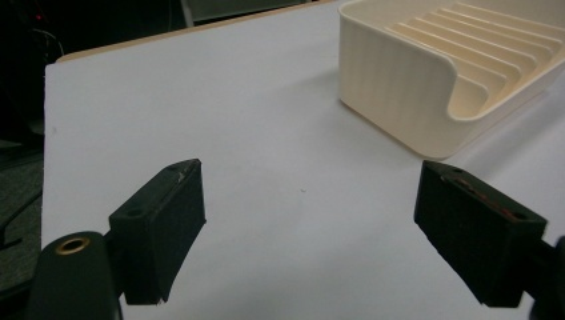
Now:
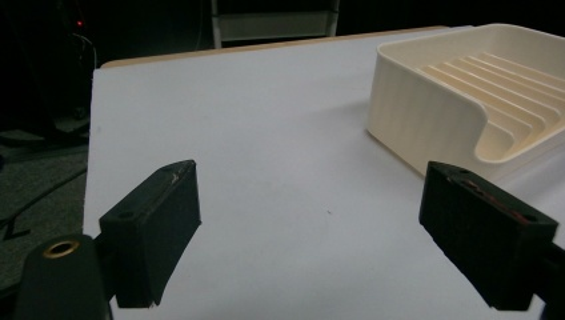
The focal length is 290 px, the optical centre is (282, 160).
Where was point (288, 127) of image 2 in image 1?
[257, 105]
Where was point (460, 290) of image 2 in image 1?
[440, 255]
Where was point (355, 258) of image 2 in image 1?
[331, 235]
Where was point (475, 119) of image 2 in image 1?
[444, 75]
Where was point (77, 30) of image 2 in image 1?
[38, 24]
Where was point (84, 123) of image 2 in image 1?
hidden
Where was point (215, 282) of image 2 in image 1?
[186, 278]
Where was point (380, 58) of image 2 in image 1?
[343, 19]
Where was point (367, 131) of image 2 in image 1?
[340, 100]
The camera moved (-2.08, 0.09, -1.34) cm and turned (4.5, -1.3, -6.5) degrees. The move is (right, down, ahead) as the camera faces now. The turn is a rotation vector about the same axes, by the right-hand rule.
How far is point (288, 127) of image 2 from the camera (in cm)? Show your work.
In image 1: (257, 105)
Lens distortion: small
With the camera's turn undone = (257, 105) rotated by (-4.5, 1.3, 6.5) degrees = (269, 126)
Parallax in x = 269 - 288 = -19 px
Pixels from centre = 269 - 282 = -13 px
Depth = (focal length × move right - pixels from centre × move ahead) / parallax = (290 × (-2.08) - (-13) × (-1.34)) / (-19) = (-603.2 - 17.42) / (-19) = -620.62 / (-19) = 32.7 cm
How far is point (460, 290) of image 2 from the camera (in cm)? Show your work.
In image 1: (440, 255)
Lens distortion: small
With the camera's turn undone = (440, 255) rotated by (-4.5, 1.3, 6.5) degrees = (440, 301)
Parallax in x = 440 - 460 = -20 px
Pixels from centre = 440 - 282 = 158 px
Depth = (focal length × move right - pixels from centre × move ahead) / parallax = (290 × (-2.08) - 158 × (-1.34)) / (-20) = (-603.2 - (-211.72)) / (-20) = -391.48 / (-20) = 19.6 cm
